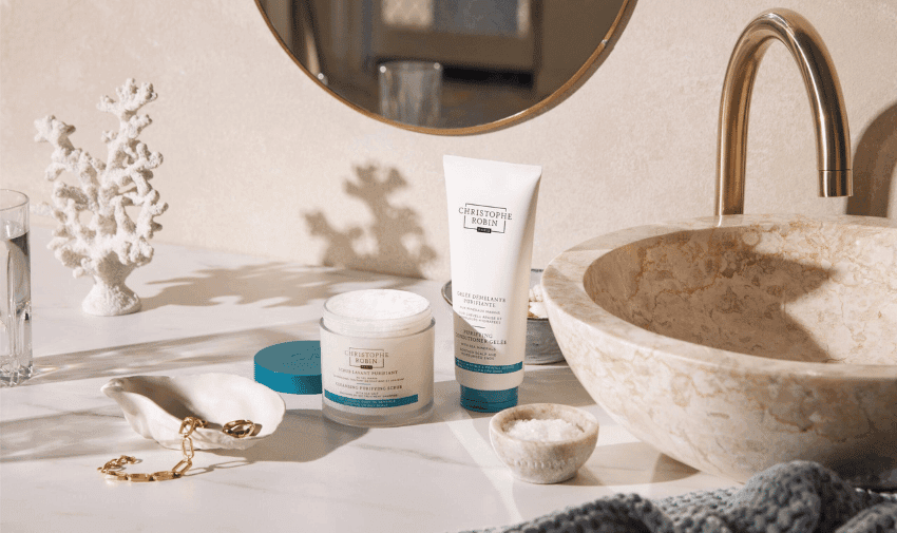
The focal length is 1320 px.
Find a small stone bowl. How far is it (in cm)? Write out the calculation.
Position in the image: (544, 451)
Opposite edges: (492, 442), (595, 443)
Size in pixels = sqrt((595 - 492)^2 + (443 - 442)^2) = 103 px
Actual size: about 7.0 cm
Distance = focal length * actual size / size in pixels = 1320 * 7.0 / 103 = 89.7 cm
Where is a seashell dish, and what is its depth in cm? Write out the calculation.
Position in the image: (196, 401)
Opposite edges: (103, 393), (283, 414)
Size in pixels = sqrt((283 - 103)^2 + (414 - 393)^2) = 181 px
Actual size: about 13.4 cm
Distance = focal length * actual size / size in pixels = 1320 * 13.4 / 181 = 97.7 cm
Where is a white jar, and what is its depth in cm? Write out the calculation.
Position in the image: (377, 358)
Opposite edges: (376, 426), (378, 289)
Size in pixels = sqrt((378 - 376)^2 + (426 - 289)^2) = 137 px
Actual size: about 10.2 cm
Distance = focal length * actual size / size in pixels = 1320 * 10.2 / 137 = 98.3 cm
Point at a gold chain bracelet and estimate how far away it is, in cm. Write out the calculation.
Position in the image: (186, 449)
Opposite edges: (112, 478), (253, 423)
Size in pixels = sqrt((253 - 112)^2 + (478 - 423)^2) = 151 px
Actual size: about 10.6 cm
Distance = focal length * actual size / size in pixels = 1320 * 10.6 / 151 = 92.7 cm
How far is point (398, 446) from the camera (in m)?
0.962
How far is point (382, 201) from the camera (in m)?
1.320
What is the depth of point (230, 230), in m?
1.401
